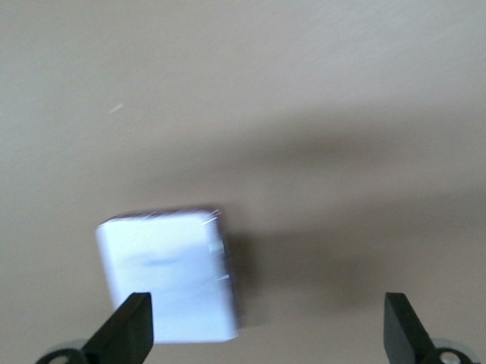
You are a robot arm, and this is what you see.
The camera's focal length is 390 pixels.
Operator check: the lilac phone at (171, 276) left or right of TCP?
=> left
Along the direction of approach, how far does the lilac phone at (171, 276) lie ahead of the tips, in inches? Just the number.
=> 2.9
